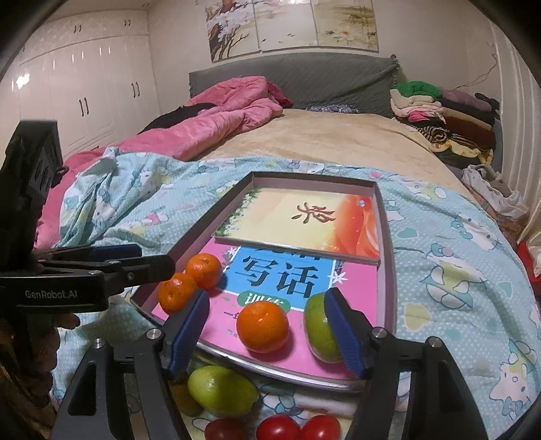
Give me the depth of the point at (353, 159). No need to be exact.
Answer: 48 centimetres
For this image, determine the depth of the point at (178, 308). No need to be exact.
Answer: 16 centimetres
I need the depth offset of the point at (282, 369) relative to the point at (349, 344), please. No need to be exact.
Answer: 5 centimetres
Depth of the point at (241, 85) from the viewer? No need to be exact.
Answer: 138 centimetres
